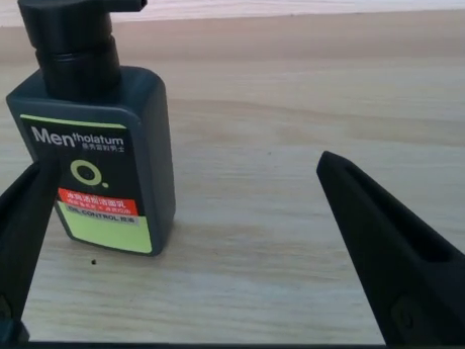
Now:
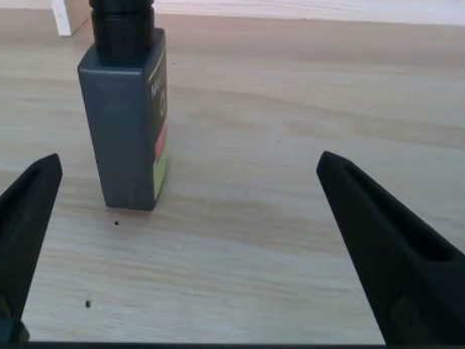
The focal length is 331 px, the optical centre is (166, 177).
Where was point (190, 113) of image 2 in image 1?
[174, 128]
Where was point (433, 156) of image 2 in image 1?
[442, 157]
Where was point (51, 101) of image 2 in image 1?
hidden
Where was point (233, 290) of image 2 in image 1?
[226, 337]
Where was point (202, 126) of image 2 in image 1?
[187, 142]
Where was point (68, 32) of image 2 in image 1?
hidden
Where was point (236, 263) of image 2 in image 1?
[228, 302]
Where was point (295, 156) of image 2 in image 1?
[290, 168]
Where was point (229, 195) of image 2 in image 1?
[219, 220]
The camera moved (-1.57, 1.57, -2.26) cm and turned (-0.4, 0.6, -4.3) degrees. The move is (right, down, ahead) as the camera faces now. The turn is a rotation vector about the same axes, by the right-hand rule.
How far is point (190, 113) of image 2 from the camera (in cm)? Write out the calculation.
In image 1: (174, 128)
Lens distortion: small
With the camera's turn undone = (174, 128) rotated by (0.4, -0.6, 4.3) degrees = (174, 126)
Shift in x = 174 − 190 = -16 px
Pixels from centre = 174 − 166 = 8 px
Depth = (focal length × move right − pixels from centre × move ahead) / shift = (331 × (-1.57) − 8 × (-2.26)) / (-16) = (-519.67 − (-18.08)) / (-16) = -501.59 / (-16) = 31.3 cm
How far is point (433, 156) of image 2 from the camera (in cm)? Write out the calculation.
In image 1: (442, 157)
Lens distortion: small
With the camera's turn undone = (442, 157) rotated by (0.4, -0.6, 4.3) degrees = (437, 175)
Shift in y = 175 − 156 = 19 px
Pixels from centre = 175 − 177 = -2 px
Depth = (focal length × move down − pixels from centre × move ahead) / shift = (331 × 1.57 − (-2) × (-2.26)) / 19 = (519.67 − 4.52) / 19 = 515.15 / 19 = 27.1 cm
